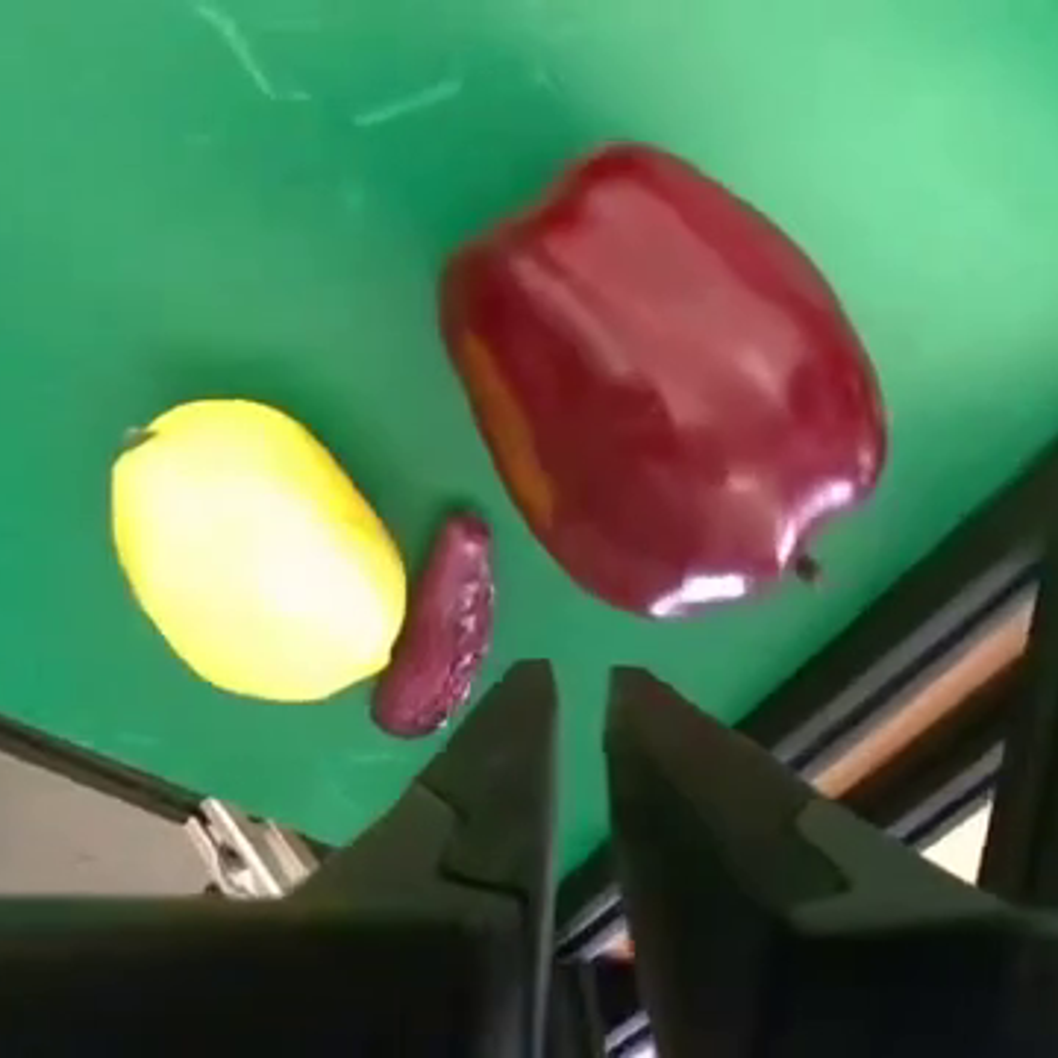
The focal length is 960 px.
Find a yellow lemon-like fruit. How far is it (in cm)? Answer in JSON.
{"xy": [254, 551], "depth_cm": 18.0}
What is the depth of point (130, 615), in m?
0.236
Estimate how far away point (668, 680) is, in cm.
26.0
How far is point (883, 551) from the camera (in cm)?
24.2
